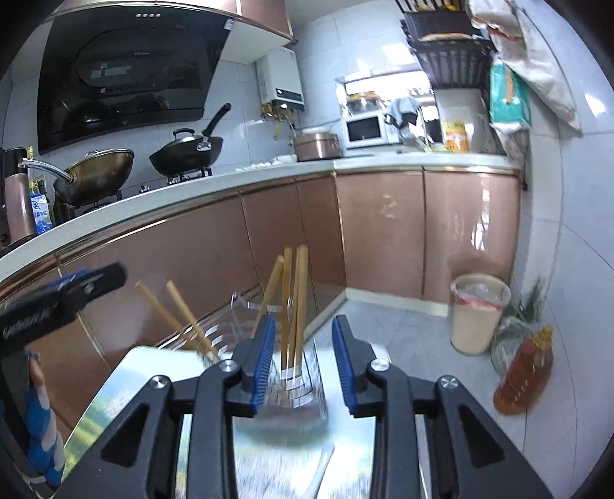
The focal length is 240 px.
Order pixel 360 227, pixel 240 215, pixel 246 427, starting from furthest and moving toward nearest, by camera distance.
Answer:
pixel 360 227 → pixel 240 215 → pixel 246 427

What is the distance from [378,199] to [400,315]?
0.598 m

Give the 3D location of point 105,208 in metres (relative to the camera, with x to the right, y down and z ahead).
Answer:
(-0.434, -0.110, 0.370)

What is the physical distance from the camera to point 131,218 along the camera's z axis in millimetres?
432

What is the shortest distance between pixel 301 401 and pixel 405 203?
945mm

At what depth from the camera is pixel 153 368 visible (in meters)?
0.382

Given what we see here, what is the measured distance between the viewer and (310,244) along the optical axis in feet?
3.302

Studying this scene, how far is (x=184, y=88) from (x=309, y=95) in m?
1.038

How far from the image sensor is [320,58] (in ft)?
4.292

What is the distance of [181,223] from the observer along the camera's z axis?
21.44 inches

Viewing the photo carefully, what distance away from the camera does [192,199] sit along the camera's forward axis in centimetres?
56.0

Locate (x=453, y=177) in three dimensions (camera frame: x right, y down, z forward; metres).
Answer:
(0.612, -0.330, 0.778)

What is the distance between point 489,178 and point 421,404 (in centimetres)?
100.0

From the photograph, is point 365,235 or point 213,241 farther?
point 365,235

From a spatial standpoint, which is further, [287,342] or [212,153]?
[212,153]

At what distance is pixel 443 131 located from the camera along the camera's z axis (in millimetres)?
1111

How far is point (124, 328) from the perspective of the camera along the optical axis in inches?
17.04

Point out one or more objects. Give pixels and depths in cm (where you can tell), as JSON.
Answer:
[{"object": "clear glass holder", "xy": [296, 380]}, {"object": "lidded plastic bucket", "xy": [480, 315], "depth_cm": 66.8}, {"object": "oil bottle", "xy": [526, 372]}, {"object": "glossy table", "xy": [127, 384], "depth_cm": 33.1}]
